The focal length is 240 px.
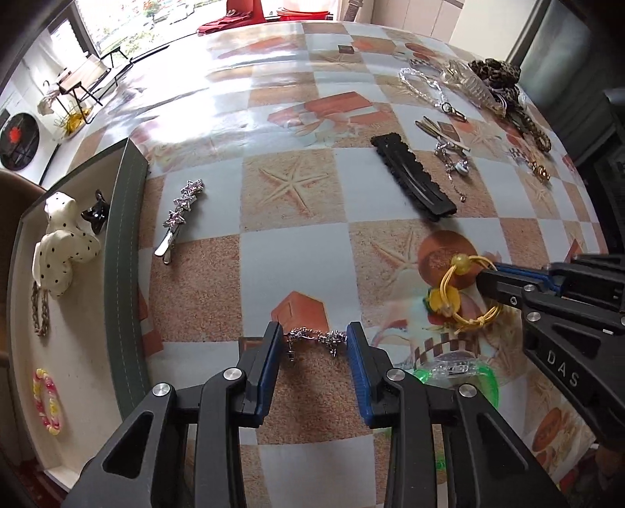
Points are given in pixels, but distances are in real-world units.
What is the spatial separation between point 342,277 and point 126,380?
0.462ft

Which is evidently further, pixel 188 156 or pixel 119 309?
pixel 188 156

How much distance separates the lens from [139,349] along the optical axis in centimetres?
11.6

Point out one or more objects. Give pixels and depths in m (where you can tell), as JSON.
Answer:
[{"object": "polka-dot scrunchie", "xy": [63, 246]}, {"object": "grey-green jewelry tray", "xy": [125, 249], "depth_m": 0.123}, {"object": "pink-yellow ring", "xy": [49, 402]}, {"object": "silver star hair clip", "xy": [177, 219], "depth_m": 0.137}, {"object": "braided band", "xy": [39, 312]}]

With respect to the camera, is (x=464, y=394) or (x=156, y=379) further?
(x=156, y=379)

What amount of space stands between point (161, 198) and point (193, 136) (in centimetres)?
6.5

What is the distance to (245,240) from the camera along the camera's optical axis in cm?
14.2

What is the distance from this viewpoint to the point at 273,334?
104mm

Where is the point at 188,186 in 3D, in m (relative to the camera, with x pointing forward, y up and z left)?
(0.148, 0.057, 0.090)

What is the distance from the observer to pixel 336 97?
0.602 ft

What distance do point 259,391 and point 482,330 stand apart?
0.467 ft

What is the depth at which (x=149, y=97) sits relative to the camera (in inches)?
7.51

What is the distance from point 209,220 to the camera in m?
0.145

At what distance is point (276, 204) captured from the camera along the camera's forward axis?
0.489ft

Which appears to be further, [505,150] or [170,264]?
[505,150]

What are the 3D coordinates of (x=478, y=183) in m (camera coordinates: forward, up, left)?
(0.163, 0.071, -0.139)

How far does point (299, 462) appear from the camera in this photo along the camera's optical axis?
0.106 m

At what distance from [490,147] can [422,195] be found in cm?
13.8
